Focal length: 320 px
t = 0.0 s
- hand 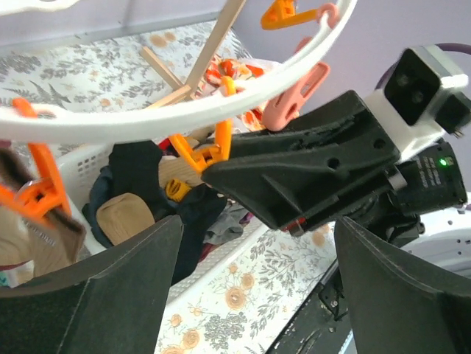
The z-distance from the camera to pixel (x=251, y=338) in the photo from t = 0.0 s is 22 inches.
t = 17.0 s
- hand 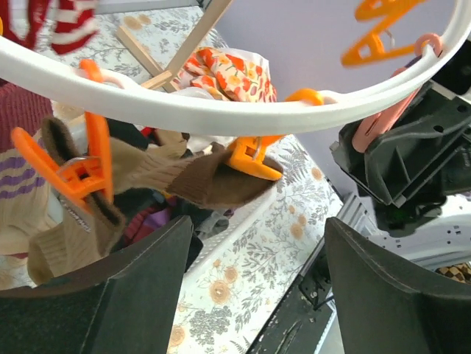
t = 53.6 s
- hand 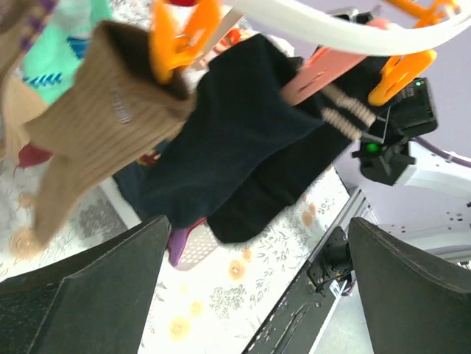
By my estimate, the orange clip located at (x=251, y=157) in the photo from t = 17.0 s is 6 inches from the camera.
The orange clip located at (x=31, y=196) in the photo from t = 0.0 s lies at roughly 6 inches from the camera.
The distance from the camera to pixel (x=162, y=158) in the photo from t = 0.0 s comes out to 22 inches.
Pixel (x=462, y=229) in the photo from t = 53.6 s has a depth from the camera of 20 inches.
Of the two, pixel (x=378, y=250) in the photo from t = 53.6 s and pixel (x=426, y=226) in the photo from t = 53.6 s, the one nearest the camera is pixel (x=378, y=250) in the photo from t = 53.6 s.
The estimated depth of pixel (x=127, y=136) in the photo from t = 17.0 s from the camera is 18 inches.
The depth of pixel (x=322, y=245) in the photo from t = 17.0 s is 31 inches.
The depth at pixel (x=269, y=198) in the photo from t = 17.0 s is 29 inches.
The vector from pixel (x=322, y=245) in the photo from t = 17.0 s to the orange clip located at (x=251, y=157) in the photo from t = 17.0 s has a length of 27 inches.
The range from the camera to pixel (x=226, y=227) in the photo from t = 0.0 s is 21 inches.
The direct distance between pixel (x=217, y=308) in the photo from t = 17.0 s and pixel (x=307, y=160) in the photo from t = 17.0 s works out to 20 inches.
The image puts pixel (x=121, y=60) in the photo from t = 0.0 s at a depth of 28 inches.
